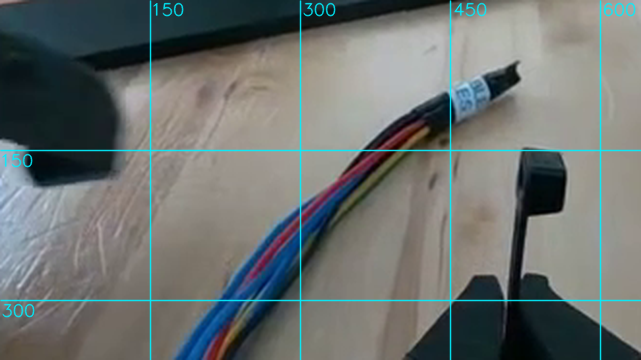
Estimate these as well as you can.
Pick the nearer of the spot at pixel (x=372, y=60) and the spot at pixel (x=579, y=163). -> spot at pixel (x=579, y=163)
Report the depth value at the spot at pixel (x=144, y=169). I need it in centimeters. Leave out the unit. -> 23.4
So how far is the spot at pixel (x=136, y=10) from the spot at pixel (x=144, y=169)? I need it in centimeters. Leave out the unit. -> 10.4
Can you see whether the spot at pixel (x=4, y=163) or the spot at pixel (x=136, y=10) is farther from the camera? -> spot at pixel (x=136, y=10)
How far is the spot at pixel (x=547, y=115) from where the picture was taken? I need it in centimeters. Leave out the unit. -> 22.3
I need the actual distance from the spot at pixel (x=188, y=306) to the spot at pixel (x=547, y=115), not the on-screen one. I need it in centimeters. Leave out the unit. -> 13.9
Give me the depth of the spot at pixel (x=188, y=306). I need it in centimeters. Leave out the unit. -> 18.1
